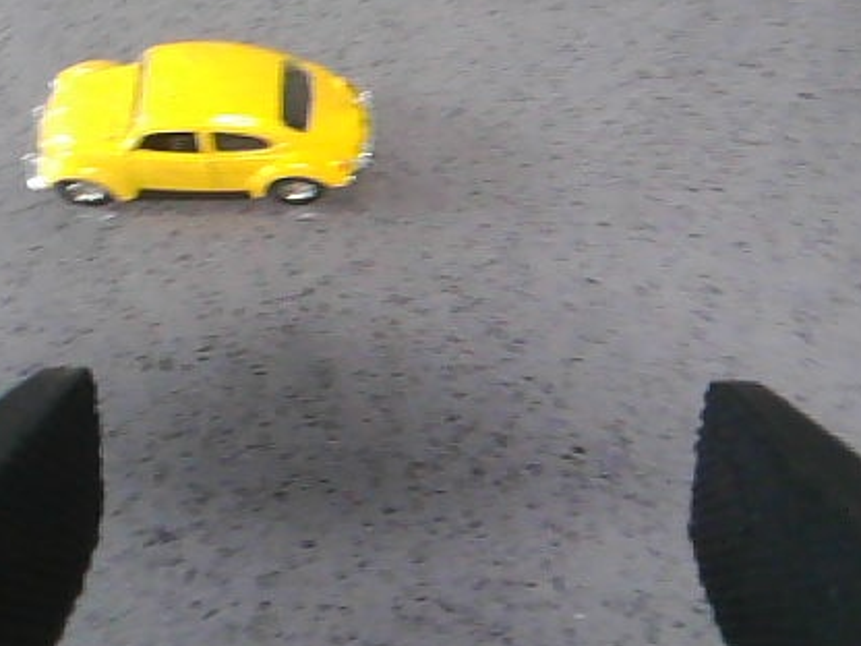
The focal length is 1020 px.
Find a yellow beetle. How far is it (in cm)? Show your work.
Location: (249, 121)
Edge pixels: (38, 123), (371, 123)
Span in the image = 371 - 38 = 333 px
Physical span ≈ 10.7 cm
Distance from the camera = focal length · physical span / span in the image = 1020 · 10.7 / 333 = 32.8 cm
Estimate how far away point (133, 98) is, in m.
0.324
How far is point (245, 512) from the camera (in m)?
0.284
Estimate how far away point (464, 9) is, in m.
0.377
